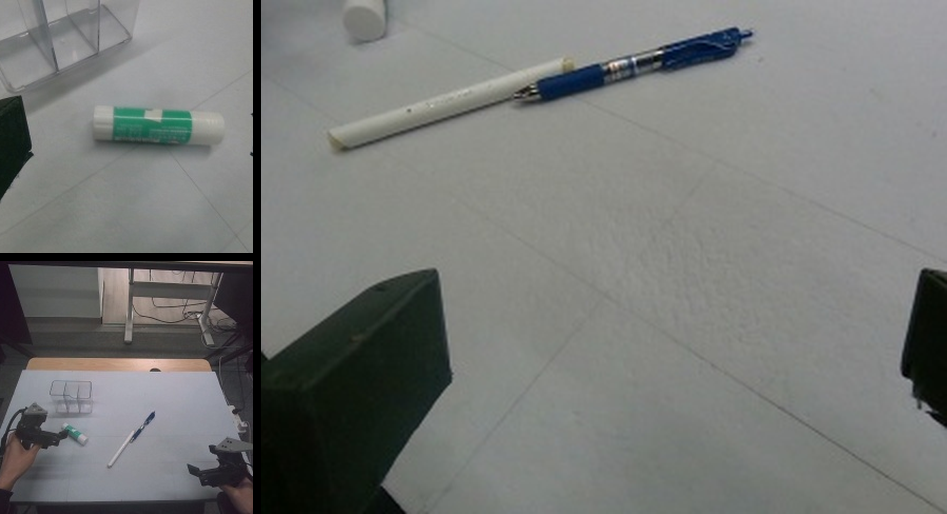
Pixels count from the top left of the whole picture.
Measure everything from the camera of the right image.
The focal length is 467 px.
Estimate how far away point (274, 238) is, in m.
0.241
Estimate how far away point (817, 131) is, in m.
0.238
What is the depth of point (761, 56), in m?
0.274
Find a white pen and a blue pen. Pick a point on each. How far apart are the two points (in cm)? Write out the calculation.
White pen: pixel (444, 101), depth: about 27.4 cm
Blue pen: pixel (639, 65), depth: about 27.2 cm
Gap in the image plane: about 11.7 cm
Depth gap = 27.4 - 27.2 = 0.2 cm
Straight-line distance = sqrt(gap in the image plane^2 + depth gap^2) = sqrt(11.7^2 + 0.2^2) = 11.7 cm
